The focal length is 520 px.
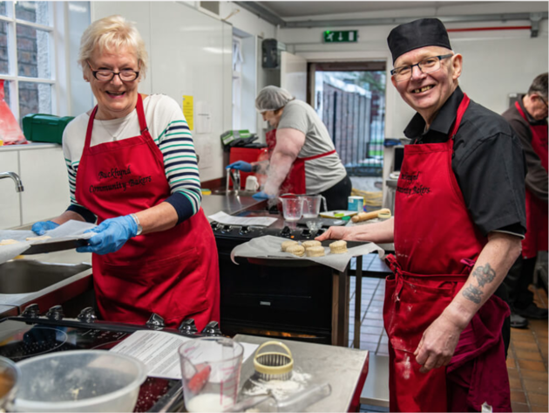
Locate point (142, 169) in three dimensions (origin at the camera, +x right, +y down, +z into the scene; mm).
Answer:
(-441, -122, 1731)

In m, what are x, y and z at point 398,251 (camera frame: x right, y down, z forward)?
(0.41, 0.15, 1.71)

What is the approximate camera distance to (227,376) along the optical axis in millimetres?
868

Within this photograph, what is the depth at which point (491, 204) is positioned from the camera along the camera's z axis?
4.55ft

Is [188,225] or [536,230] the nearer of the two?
[188,225]

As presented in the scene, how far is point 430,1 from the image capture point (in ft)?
20.4

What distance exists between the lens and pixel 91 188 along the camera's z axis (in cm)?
178

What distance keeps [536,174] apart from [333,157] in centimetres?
149

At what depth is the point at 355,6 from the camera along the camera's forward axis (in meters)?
6.53

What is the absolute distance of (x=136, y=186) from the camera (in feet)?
5.74

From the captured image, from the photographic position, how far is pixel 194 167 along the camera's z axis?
5.73 feet

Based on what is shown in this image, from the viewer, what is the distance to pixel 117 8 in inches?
130

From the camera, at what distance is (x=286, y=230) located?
2.51 metres

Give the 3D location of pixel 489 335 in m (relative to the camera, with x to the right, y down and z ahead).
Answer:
(0.64, 0.39, 1.55)

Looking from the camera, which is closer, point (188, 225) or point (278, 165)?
point (188, 225)

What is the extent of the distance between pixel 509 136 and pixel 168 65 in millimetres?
3067

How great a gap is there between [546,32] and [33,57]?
19.5 feet

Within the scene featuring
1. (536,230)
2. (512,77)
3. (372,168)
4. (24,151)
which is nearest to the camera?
(24,151)

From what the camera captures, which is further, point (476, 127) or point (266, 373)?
point (476, 127)

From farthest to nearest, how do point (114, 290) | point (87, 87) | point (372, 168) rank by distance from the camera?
point (372, 168) → point (87, 87) → point (114, 290)

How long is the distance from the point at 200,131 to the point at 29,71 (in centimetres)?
179

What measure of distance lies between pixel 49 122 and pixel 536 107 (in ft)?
10.5

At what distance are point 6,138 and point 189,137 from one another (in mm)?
1420
